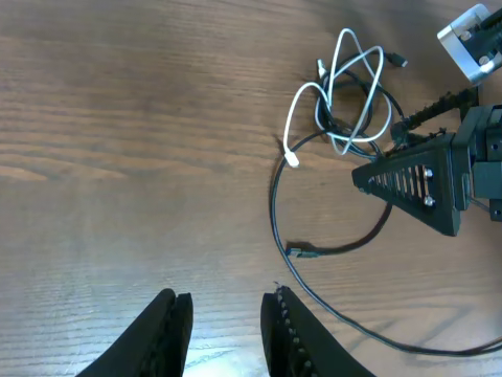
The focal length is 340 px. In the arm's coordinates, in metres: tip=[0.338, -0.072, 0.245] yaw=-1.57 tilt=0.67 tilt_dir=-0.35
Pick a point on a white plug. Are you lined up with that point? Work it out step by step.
White plug: pixel (291, 157)
Going straight down, the gripper lands at: (160, 263)
Gap right in the image ≈ 0.137 m
Gap up in the image ≈ 0.114 m
Image right, in the arm's axes = (cos(yaw), sin(yaw)) = (cos(-1.57), sin(-1.57)) = (0.001, -1.000)
Image up, in the arm's axes = (-sin(yaw), cos(yaw)) = (1.000, 0.001)
Move = gap right × image right + gap up × image up = 0.137 × (0.001, -1.000) + 0.114 × (1.000, 0.001) = (0.114, -0.137) m
Goal = tip + move = (0.338, -0.072) + (0.114, -0.137) = (0.452, -0.209) m
Distance to move = √(0.114² + (-0.137)²) = 0.178 m
Lined up (within 0.02 m)? 0.178 ≥ 0.02, so no
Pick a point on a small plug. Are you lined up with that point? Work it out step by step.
Small plug: pixel (397, 61)
Going straight down, the gripper lands at: (160, 263)
Gap right in the image ≈ 0.288 m
Gap up in the image ≈ 0.251 m
Image right, in the arm's axes = (cos(yaw), sin(yaw)) = (cos(-1.57), sin(-1.57)) = (0.001, -1.000)
Image up, in the arm's axes = (-sin(yaw), cos(yaw)) = (1.000, 0.001)
Move = gap right × image right + gap up × image up = 0.288 × (0.001, -1.000) + 0.251 × (1.000, 0.001) = (0.251, -0.288) m
Goal = tip + move = (0.338, -0.072) + (0.251, -0.288) = (0.589, -0.360) m
Distance to move = √(0.251² + (-0.288)²) = 0.382 m
Lined up (within 0.02 m)? 0.382 ≥ 0.02, so no
